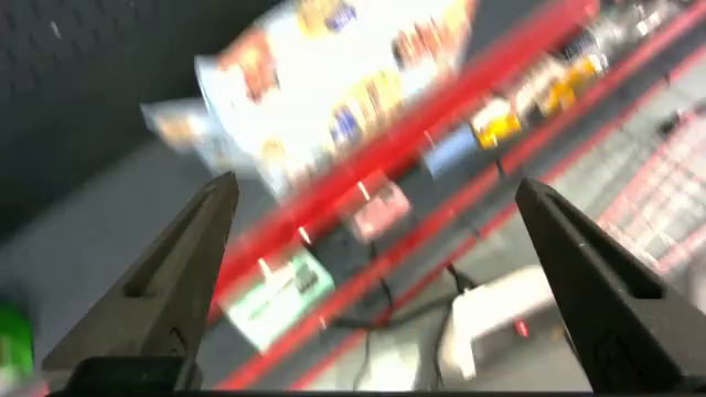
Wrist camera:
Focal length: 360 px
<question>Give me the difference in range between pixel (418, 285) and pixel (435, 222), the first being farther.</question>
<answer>33.7 centimeters</answer>
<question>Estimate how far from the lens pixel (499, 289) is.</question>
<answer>105.0 centimeters</answer>
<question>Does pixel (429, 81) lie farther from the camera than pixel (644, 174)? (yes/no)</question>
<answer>No</answer>
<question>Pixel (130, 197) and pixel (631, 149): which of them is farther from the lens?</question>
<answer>Pixel (631, 149)</answer>
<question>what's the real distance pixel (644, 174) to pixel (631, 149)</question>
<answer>11.3 centimeters</answer>
